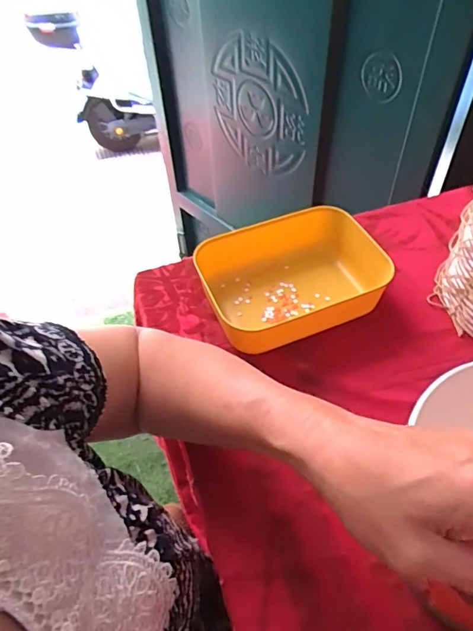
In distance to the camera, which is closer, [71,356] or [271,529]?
[71,356]

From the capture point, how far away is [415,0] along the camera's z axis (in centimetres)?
57.6

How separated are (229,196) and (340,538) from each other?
93.5cm

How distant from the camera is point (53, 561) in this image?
0.223m

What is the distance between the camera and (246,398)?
0.286 meters

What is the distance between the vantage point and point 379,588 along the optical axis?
339 millimetres

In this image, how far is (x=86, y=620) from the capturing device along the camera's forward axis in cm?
22.3

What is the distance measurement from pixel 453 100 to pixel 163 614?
25.84 inches

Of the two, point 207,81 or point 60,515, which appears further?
point 207,81

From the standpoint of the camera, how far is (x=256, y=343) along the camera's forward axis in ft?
1.484

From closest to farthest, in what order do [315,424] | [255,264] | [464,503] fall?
[464,503] → [315,424] → [255,264]

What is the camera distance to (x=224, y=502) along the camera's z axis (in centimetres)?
38.7

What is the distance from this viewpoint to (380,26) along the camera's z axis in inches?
24.67

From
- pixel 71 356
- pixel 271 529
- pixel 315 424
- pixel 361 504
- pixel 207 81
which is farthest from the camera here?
pixel 207 81

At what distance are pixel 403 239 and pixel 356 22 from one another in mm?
319

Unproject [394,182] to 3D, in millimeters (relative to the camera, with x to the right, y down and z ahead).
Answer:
(242, -204, 701)

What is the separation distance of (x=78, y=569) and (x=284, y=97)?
0.793m

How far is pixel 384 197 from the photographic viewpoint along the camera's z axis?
28.37 inches

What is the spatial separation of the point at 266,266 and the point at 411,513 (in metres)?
0.389

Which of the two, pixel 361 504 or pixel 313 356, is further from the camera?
pixel 313 356

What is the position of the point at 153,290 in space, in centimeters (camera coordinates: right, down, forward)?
(-9.9, -3.0, 54.7)

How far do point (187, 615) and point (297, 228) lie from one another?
0.398m

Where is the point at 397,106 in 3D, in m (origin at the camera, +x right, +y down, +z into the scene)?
(0.234, -0.304, 0.666)
